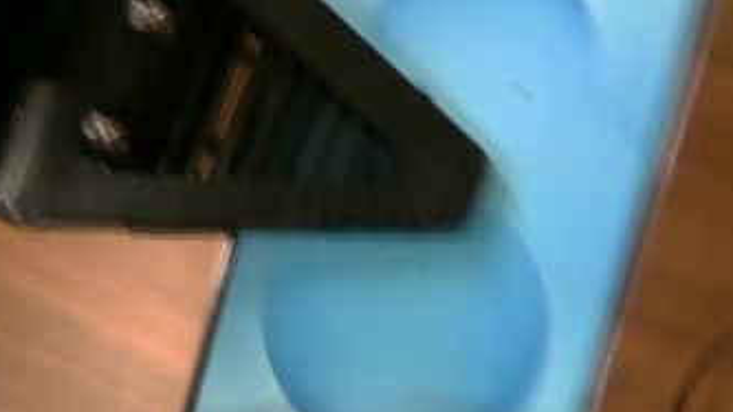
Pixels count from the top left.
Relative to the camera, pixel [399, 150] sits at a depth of 4.7 inches.
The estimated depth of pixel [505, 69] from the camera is 4.7 inches.
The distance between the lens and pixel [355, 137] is 4.6 inches.
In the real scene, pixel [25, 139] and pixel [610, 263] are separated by 3.7 inches, point to point.
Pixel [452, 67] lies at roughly 4.8 inches from the camera.
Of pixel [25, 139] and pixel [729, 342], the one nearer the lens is pixel [25, 139].
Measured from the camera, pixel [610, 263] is 4.5 inches away.
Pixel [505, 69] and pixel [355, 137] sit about 1.1 inches from each other.
